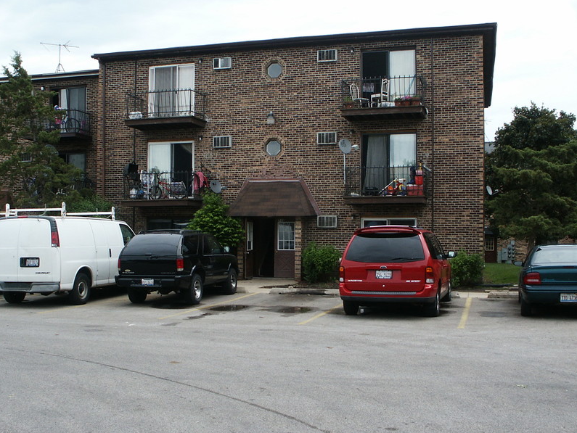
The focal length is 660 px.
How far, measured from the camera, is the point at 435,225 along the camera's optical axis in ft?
67.1

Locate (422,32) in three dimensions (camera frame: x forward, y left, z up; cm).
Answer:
(2043, -414, 569)

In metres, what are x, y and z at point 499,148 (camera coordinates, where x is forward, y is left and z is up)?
(32.53, -10.36, 3.35)

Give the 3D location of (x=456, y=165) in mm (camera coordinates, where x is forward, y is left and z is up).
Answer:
(20454, -5180, 1570)

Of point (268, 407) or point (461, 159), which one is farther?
point (461, 159)

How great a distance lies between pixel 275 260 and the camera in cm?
2232

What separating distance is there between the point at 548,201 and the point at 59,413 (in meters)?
16.8

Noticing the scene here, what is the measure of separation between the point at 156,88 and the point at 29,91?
429 centimetres

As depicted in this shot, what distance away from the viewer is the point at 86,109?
24.8 meters

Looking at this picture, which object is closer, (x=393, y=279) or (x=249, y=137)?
(x=393, y=279)

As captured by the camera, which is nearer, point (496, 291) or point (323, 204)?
point (496, 291)

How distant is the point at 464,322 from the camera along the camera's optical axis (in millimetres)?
12116

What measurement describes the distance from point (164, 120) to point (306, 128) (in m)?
4.83

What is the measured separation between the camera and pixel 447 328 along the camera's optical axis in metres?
11.3

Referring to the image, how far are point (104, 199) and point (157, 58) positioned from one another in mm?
5413

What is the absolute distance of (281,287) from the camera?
61.6ft

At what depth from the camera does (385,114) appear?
2033 centimetres

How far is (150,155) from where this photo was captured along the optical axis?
23424mm

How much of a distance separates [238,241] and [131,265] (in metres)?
6.53

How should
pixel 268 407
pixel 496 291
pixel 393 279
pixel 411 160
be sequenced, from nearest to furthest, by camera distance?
pixel 268 407 → pixel 393 279 → pixel 496 291 → pixel 411 160

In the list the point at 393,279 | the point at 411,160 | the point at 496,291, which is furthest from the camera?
the point at 411,160

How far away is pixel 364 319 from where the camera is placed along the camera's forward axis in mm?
12603

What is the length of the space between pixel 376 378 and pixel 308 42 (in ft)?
53.0
